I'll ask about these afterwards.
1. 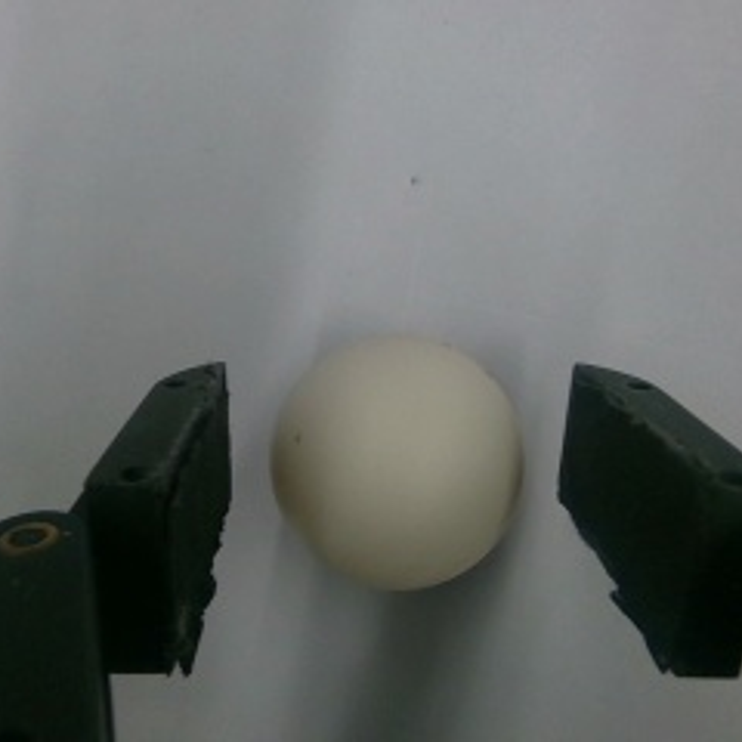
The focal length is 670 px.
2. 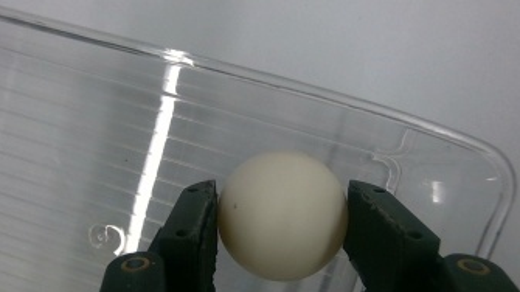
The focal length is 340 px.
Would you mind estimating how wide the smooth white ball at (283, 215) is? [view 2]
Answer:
0.036 m.
